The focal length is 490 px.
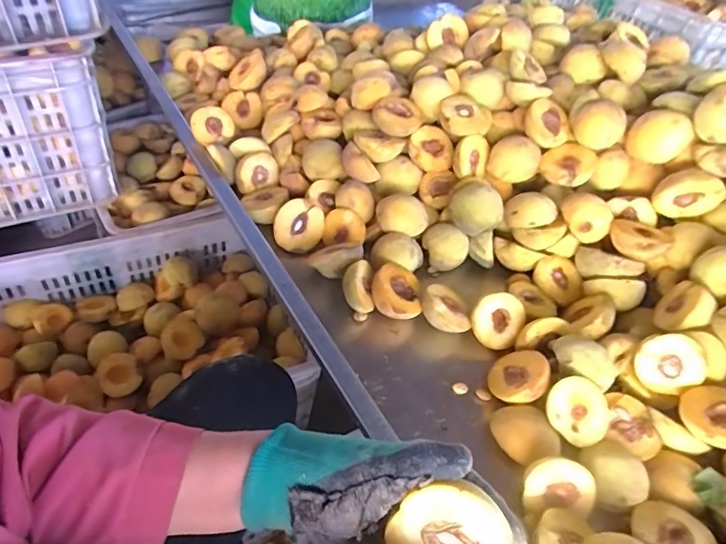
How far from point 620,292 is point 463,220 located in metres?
0.204

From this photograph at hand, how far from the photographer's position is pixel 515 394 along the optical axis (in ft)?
1.765

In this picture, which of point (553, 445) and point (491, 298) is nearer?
point (553, 445)

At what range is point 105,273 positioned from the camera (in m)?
0.838

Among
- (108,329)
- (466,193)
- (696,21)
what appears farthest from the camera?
(696,21)

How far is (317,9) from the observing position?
104.5 cm

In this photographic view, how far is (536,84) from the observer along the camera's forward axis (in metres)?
0.756

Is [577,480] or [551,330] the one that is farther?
[551,330]

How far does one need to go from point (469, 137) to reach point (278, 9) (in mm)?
589

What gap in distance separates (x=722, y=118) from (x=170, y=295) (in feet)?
2.794

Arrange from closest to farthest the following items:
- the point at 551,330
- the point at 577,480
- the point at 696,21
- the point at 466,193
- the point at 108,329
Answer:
the point at 577,480 → the point at 551,330 → the point at 466,193 → the point at 108,329 → the point at 696,21

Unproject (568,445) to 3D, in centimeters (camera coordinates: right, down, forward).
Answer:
(20.2, 17.3, 51.5)

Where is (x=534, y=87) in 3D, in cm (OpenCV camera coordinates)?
(24.6, -27.0, 75.0)

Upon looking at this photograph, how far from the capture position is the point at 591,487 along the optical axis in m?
0.472

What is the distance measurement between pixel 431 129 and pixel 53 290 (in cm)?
69.0

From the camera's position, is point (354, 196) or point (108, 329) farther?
point (108, 329)

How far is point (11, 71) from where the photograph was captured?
0.633m

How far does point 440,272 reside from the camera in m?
0.701

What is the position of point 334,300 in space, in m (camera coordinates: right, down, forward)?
(-0.040, 0.038, 0.643)

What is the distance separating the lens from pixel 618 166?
0.711 metres

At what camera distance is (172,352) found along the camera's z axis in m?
0.785

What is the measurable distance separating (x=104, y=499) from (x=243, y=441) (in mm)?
96

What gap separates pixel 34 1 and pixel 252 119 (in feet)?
1.135
